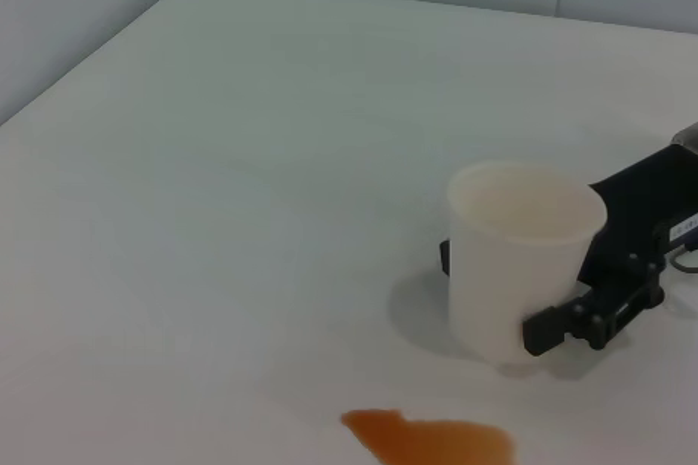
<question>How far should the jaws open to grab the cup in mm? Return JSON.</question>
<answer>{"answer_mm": 60}</answer>
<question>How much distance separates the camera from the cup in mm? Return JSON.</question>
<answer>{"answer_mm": 453}</answer>
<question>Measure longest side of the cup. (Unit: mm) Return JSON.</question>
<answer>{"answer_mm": 99}</answer>
